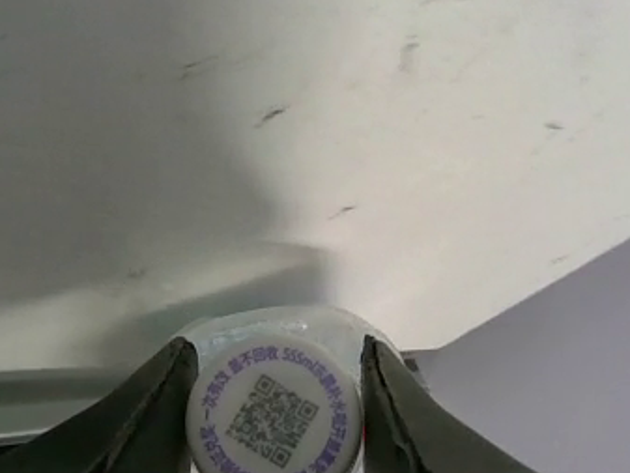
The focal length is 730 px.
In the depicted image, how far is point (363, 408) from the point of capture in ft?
0.385

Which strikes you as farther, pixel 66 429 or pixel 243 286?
pixel 243 286

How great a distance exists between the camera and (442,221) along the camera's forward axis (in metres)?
0.206

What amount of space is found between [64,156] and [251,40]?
3.5cm

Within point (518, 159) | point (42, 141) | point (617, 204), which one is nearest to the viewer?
point (42, 141)

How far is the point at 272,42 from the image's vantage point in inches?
4.37

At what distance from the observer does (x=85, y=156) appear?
0.118m

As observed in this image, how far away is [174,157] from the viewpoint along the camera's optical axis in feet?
0.420

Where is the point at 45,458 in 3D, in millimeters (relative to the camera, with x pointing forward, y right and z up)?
(83, -31, -26)

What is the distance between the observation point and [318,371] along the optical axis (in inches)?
4.72

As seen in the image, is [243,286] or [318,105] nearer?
[318,105]

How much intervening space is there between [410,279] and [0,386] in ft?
0.419

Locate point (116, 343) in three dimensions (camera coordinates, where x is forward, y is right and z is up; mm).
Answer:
(194, -53, -29)

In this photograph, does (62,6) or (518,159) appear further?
(518,159)

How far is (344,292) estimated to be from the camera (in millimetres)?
230

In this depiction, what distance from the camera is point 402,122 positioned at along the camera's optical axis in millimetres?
148

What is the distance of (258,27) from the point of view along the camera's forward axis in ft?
0.351

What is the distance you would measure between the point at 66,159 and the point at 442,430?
7.1cm

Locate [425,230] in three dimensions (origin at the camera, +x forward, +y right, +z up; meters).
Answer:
(0.207, 0.031, 0.001)

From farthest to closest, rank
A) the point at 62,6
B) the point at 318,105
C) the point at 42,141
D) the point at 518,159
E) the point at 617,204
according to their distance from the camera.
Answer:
the point at 617,204 → the point at 518,159 → the point at 318,105 → the point at 42,141 → the point at 62,6

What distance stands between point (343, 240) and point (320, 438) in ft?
0.268

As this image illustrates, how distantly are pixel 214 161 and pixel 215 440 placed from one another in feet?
0.164

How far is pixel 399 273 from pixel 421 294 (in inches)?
1.33
